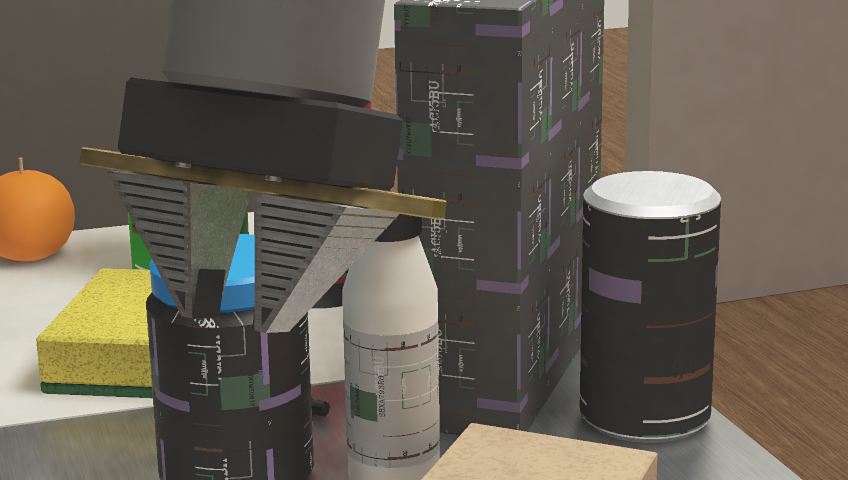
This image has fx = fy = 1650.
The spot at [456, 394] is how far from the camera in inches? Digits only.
32.1
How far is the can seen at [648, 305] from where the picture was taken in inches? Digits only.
30.8
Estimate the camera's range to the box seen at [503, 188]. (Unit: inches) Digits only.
30.4
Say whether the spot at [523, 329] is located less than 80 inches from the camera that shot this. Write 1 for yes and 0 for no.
1
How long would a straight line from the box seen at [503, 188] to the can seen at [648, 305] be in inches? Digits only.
3.5
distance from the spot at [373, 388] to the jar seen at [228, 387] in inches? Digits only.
2.6
